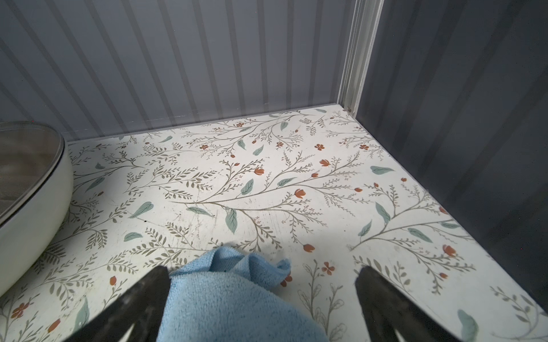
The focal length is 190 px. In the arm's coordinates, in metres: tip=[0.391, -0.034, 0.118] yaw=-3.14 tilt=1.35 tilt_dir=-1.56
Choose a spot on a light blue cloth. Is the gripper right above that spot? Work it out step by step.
Light blue cloth: at (221, 305)
Going straight down, the gripper lands at: (270, 314)
Gap right in the picture ≈ -0.034 m
Gap up in the picture ≈ 0.005 m
Picture right, in the arm's axes = (cos(yaw), sin(yaw)) = (cos(-3.14), sin(-3.14)) = (-1.000, -0.002)
Picture up, in the arm's axes = (-sin(yaw), cos(yaw)) = (0.002, -1.000)
Move = gap right × picture right + gap up × picture up = -0.034 × (-1.000, -0.002) + 0.005 × (0.002, -1.000) = (0.034, -0.005) m
Goal = tip + move = (0.391, -0.034) + (0.034, -0.005) = (0.425, -0.039) m
Distance to move = √(0.034² + (-0.005)²) = 0.034 m
Lined up (within 0.02 m)? 0.034 ≥ 0.02, so no
